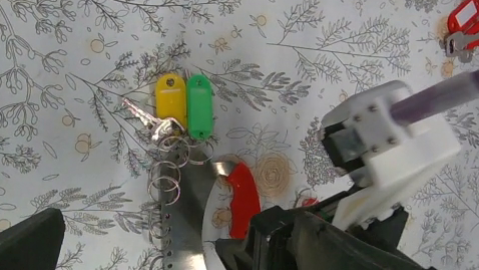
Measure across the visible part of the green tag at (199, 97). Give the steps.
True size ≈ 4.7 cm
Edge pixels: (198, 75), (201, 138)
Apparent size = √((201 − 198)² + (138 − 75)²) = 63 px
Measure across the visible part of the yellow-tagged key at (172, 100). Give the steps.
True size ≈ 2.1 cm
Edge pixels: (156, 101), (185, 100)
Apparent size = √((185 − 156)² + (101 − 100)²) = 29 px
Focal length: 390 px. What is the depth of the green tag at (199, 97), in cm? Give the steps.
Depth = focal length × true size ÷ apparent size = 390 × 4.7 ÷ 63 = 29.1 cm
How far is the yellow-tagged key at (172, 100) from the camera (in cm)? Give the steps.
Depth = focal length × true size ÷ apparent size = 390 × 2.1 ÷ 29 = 28.2 cm
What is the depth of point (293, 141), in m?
0.339
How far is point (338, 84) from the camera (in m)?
0.350
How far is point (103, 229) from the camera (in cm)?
28.4
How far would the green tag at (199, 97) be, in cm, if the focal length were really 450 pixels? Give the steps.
Depth = focal length × true size ÷ apparent size = 450 × 4.7 ÷ 63 = 33.6 cm
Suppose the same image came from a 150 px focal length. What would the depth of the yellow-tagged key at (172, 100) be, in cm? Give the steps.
Depth = focal length × true size ÷ apparent size = 150 × 2.1 ÷ 29 = 10.9 cm
